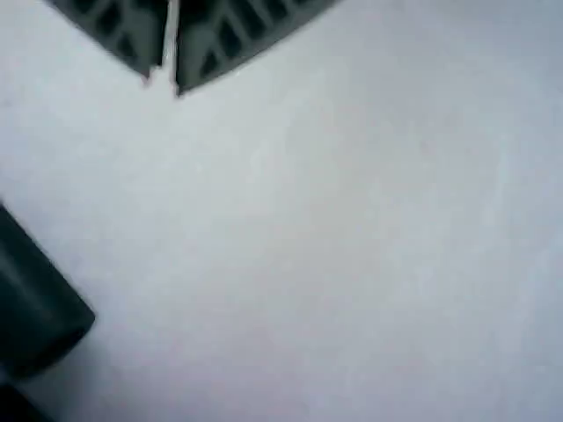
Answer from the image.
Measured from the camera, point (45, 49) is 7 inches away.
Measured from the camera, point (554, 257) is 9 inches away.
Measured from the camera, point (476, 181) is 8 inches away.
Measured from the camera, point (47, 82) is 8 inches away.
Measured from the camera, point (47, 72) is 8 inches away.
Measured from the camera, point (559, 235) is 9 inches away.
